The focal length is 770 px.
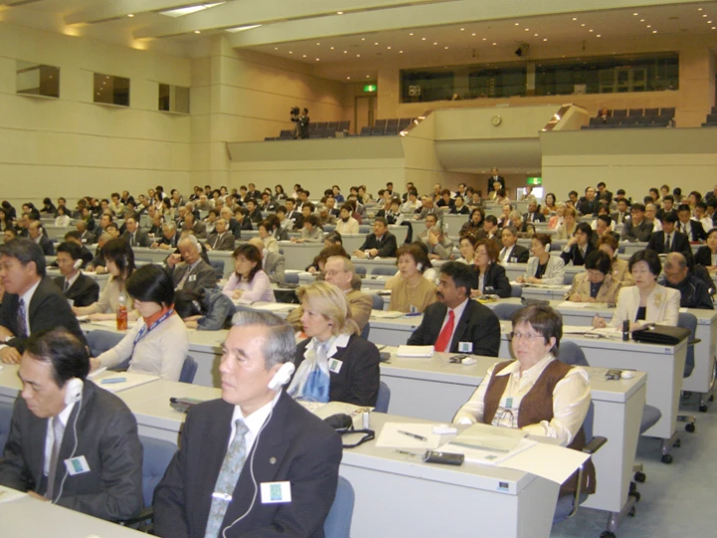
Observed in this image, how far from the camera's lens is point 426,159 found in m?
24.0

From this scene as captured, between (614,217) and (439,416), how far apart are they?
40.6 ft

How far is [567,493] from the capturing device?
3.14 metres

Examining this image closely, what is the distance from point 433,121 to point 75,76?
10.8m

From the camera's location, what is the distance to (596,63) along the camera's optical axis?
25.3m

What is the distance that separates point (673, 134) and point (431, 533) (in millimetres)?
18790

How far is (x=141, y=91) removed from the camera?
23247 mm

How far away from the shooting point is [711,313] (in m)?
6.13

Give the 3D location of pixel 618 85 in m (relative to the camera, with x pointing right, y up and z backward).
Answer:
(8.50, 6.00, -25.04)

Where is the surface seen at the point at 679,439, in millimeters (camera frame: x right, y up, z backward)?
(2212, -1176, -5285)

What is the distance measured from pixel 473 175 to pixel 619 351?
876 inches

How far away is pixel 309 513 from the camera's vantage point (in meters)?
2.18

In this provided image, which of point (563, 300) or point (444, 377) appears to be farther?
point (563, 300)

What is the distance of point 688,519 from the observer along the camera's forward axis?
398cm

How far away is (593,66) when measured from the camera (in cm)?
2537

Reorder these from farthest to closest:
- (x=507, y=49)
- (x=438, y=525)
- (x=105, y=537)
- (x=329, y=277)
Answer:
(x=507, y=49) → (x=329, y=277) → (x=438, y=525) → (x=105, y=537)

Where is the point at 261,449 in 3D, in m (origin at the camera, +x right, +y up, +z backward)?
(-0.29, -0.53, -2.25)

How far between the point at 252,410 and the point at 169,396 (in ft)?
4.51

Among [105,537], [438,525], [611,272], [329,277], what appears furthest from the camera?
[611,272]

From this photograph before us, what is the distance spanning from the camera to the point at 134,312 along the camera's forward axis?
5854 millimetres

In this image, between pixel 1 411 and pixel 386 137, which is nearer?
pixel 1 411

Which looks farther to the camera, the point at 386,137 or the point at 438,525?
the point at 386,137

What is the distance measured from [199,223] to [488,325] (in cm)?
1160
